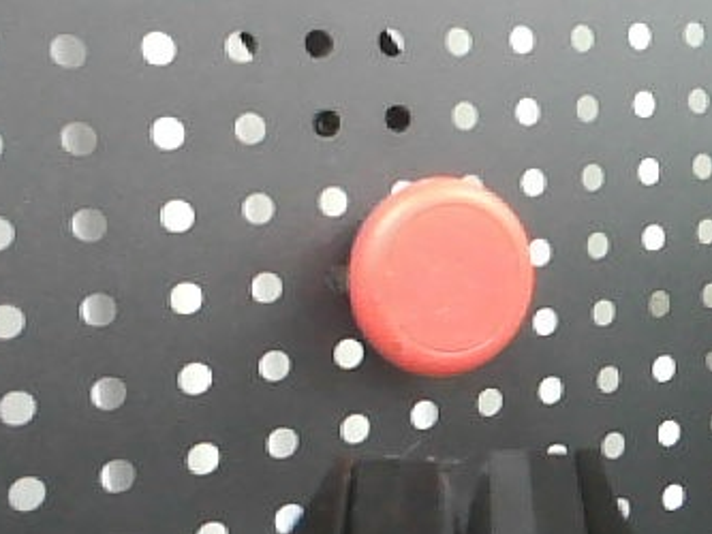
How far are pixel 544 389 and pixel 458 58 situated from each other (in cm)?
7.8

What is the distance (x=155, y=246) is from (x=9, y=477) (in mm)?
50

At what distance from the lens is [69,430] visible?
0.209 meters

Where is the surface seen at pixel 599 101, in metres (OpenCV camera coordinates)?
(0.056, -0.038, 0.241)

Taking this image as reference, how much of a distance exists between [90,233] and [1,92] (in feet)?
0.098

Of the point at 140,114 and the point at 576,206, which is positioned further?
the point at 576,206

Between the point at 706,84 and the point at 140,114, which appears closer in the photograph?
the point at 140,114

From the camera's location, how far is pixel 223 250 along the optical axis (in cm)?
21.6

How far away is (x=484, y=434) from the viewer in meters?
0.239

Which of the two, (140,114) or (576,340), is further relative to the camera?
(576,340)

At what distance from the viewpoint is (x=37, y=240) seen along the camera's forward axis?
0.204 meters

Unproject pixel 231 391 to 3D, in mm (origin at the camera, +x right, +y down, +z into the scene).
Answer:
(-25, 25, 219)

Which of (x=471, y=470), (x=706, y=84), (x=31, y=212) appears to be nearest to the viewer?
(x=31, y=212)

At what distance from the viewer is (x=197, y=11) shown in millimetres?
210

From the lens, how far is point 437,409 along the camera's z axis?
235 millimetres

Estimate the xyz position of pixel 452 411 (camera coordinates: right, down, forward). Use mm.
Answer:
(22, 32, 236)

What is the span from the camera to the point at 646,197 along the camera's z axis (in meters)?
0.248

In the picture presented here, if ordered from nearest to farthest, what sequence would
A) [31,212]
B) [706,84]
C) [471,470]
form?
1. [31,212]
2. [471,470]
3. [706,84]

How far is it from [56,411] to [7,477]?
0.014m

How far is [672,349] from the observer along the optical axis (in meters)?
0.255

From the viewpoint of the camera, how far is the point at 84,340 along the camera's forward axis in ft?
0.684

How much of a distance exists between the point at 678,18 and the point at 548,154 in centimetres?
4.8

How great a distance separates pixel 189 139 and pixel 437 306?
59mm
